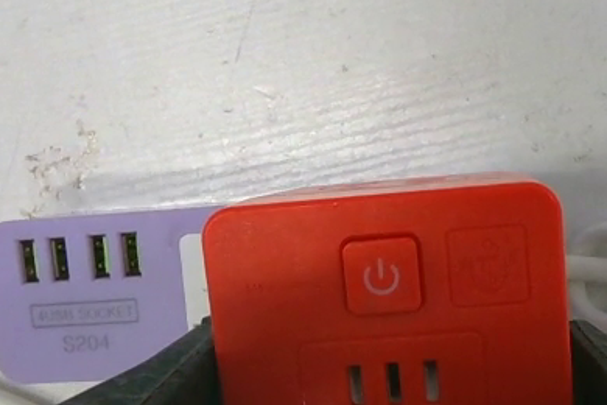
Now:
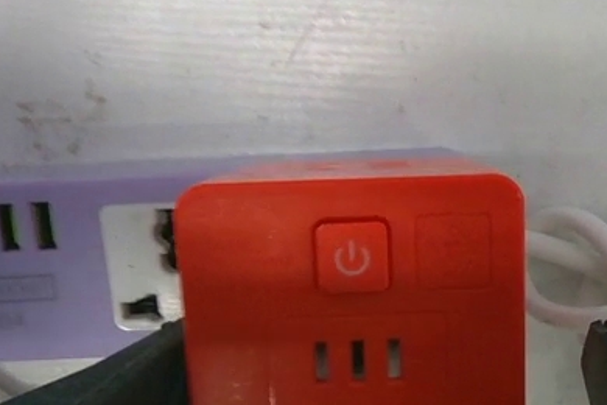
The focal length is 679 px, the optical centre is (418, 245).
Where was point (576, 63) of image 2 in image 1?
out of view
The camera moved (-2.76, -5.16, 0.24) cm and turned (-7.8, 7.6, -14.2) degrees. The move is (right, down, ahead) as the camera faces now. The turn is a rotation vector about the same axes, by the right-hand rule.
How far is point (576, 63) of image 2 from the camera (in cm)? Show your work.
Match in image 1: out of view, so can't triangulate
Depth ≈ 19.6 cm
